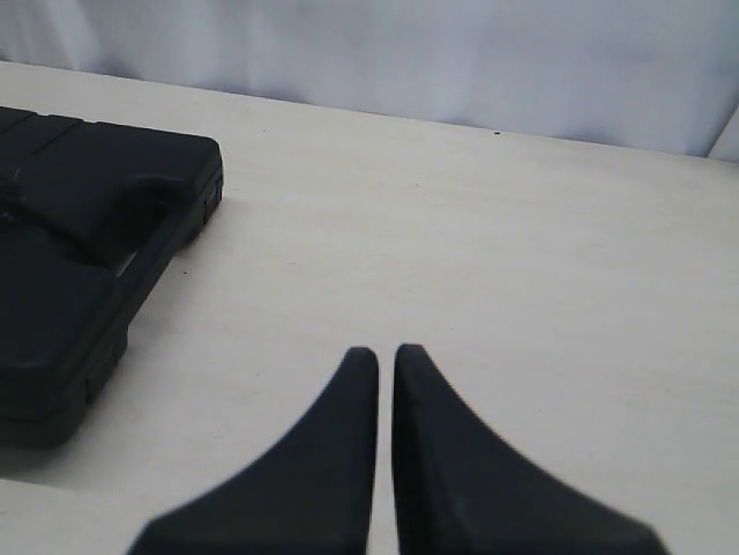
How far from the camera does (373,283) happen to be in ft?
1.378

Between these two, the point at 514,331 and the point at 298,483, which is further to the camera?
the point at 514,331

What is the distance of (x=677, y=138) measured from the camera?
0.654 m

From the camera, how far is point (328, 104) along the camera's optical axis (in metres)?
0.664

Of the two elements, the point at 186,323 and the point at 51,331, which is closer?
the point at 51,331

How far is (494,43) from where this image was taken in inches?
23.69

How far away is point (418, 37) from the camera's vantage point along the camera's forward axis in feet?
1.987

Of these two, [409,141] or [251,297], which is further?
[409,141]

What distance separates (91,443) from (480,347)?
23.5cm

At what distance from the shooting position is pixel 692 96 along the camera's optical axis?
2.035 feet

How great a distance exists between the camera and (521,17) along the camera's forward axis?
583 mm

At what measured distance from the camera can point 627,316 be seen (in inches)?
16.73

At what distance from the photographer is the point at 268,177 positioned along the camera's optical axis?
0.519 metres

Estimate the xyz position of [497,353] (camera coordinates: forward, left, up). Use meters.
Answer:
(0.378, -0.085, -0.066)

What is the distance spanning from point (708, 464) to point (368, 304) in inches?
8.81

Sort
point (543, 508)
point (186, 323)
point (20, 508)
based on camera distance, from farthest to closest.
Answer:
1. point (186, 323)
2. point (20, 508)
3. point (543, 508)

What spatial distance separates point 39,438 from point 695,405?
375 mm

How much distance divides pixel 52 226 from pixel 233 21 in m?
0.367

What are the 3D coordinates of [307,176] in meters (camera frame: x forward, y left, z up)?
(0.529, 0.056, 0.072)

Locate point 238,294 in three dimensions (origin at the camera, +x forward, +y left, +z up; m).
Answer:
(0.393, 0.090, -0.028)

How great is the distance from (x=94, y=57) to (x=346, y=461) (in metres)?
0.716

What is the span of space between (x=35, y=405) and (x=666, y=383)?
1.203 feet

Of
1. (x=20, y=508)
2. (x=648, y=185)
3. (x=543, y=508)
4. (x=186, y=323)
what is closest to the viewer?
(x=543, y=508)
